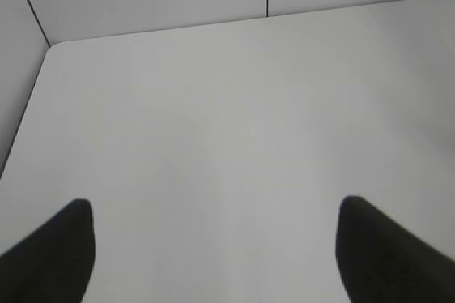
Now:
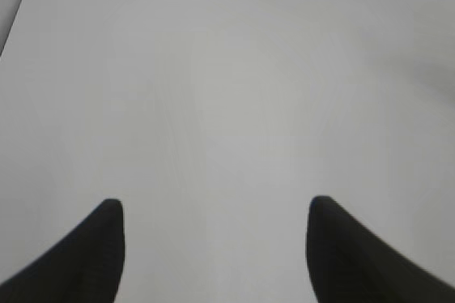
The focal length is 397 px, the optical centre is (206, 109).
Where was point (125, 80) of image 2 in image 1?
[144, 140]
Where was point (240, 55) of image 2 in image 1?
[257, 115]
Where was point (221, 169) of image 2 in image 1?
[240, 240]
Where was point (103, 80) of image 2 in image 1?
[123, 140]
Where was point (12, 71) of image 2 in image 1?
[35, 129]
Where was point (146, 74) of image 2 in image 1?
[164, 134]
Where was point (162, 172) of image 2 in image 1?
[180, 241]
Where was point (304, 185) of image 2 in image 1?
[324, 260]
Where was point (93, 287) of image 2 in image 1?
on the gripper
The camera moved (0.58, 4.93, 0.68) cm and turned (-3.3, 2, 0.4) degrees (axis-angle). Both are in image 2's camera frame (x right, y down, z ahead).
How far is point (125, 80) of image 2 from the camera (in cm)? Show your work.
Match in image 1: (144, 140)
Lens distortion: small
With the camera's turn undone = (144, 140) rotated by (3.3, -2, -0.4) degrees = (130, 118)
Parallax in y = 118 - 80 = 38 px
Pixels from centre = 118 - 109 = 9 px
Depth = (focal length × move down - pixels from centre × move ahead) / parallax = (397 × 4.93 - 9 × 0.68) / 38 = (1957.21 - 6.12) / 38 = 1951.09 / 38 = 51.3 cm
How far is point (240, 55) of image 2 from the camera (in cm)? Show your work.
Match in image 1: (257, 115)
Lens distortion: small
With the camera's turn undone = (257, 115) rotated by (3.3, -2, -0.4) degrees = (243, 92)
Parallax in y = 92 - 55 = 37 px
Pixels from centre = 92 - 109 = -17 px
Depth = (focal length × move down - pixels from centre × move ahead) / parallax = (397 × 4.93 - (-17) × 0.68) / 37 = (1957.21 - (-11.56)) / 37 = 1968.77 / 37 = 53.2 cm
